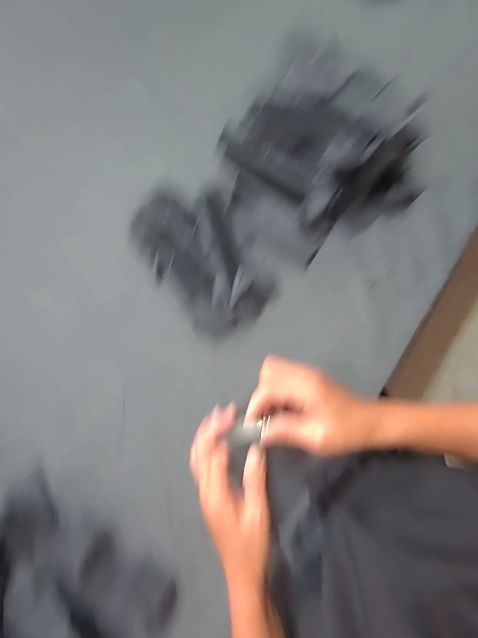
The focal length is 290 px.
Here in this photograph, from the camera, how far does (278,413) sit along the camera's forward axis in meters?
0.276

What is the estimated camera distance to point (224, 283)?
14.93 inches

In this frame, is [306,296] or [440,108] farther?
[440,108]

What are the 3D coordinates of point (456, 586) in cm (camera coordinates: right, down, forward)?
(11.6, 14.2, 15.6)

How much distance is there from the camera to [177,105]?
38.64 inches

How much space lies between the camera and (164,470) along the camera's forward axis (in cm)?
40.8

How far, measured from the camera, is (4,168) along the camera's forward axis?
0.531 meters

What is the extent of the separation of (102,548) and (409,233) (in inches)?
23.36

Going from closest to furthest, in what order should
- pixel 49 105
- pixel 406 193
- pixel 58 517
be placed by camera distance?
pixel 58 517 → pixel 406 193 → pixel 49 105

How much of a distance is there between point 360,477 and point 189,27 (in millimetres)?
1203

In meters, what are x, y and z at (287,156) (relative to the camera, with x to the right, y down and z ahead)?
(0.070, -0.234, 0.422)

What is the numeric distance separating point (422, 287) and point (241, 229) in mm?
291

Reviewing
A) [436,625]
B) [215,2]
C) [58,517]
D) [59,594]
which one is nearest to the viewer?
[436,625]

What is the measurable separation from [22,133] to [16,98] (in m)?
0.061

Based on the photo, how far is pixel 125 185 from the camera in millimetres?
660

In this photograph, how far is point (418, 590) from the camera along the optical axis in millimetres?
164

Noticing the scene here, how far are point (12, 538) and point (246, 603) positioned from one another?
0.265 m

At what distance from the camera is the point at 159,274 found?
1.364ft

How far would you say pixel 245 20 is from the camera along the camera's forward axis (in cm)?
83.4

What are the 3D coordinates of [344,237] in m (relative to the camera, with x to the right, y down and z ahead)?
(0.165, -0.128, 0.458)

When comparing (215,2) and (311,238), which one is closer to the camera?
(311,238)

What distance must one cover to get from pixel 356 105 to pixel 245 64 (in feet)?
2.432

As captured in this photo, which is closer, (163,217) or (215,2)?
(163,217)
